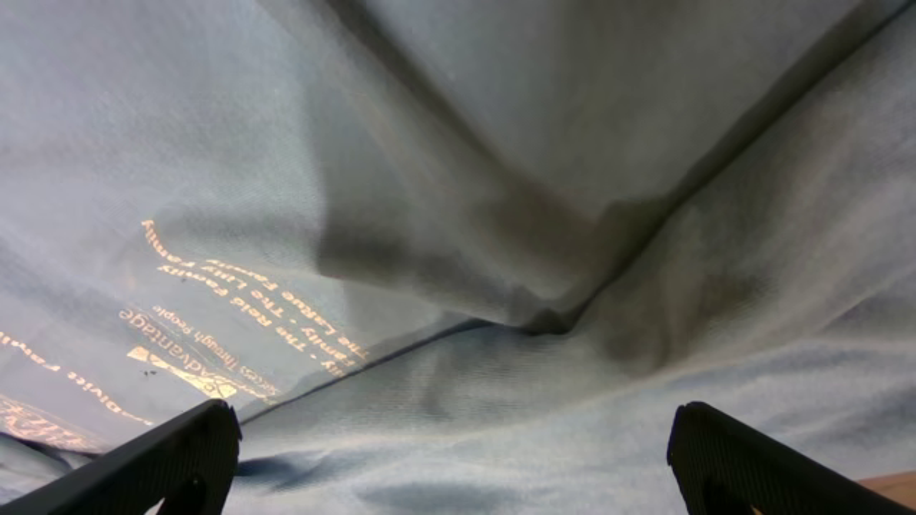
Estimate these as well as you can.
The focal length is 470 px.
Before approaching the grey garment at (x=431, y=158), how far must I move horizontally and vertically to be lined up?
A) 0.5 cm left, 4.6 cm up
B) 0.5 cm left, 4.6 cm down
A) 0.5 cm left, 4.6 cm up
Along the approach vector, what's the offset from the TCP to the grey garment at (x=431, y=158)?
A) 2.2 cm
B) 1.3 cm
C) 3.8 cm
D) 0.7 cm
C) 3.8 cm
